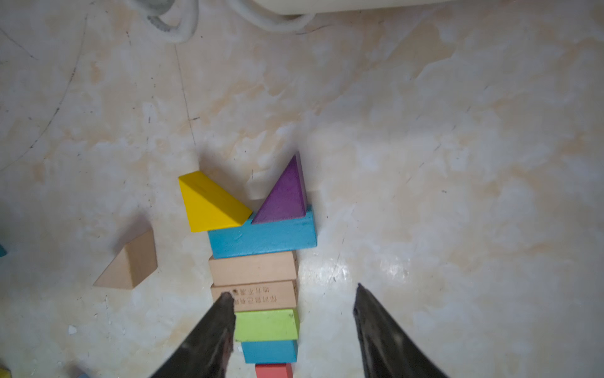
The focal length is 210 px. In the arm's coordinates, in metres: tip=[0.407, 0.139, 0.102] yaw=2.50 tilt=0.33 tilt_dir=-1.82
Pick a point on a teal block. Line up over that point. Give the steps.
Teal block: at (292, 234)
Spot straight below the gripper: (309, 235)
Gap right in the image: about -0.013 m
Gap up in the image: about 0.000 m
Image right, in the arm's axes = (cos(yaw), sin(yaw)) = (cos(2.50), sin(2.50)) = (-0.801, 0.598)
Image up, in the arm's axes = (-sin(yaw), cos(yaw)) = (-0.598, -0.801)
Move = gap right * image right + gap up * image up = -0.013 * (-0.801, 0.598) + 0.000 * (-0.598, -0.801) = (0.010, -0.008) m
Target = tip + move = (0.407, 0.139) + (0.010, -0.008) = (0.417, 0.131) m
Distance to move = sqrt(0.010^2 + (-0.008)^2) = 0.013 m
Lined up before the move (within 0.02 m)? 0.013 < 0.02, so yes
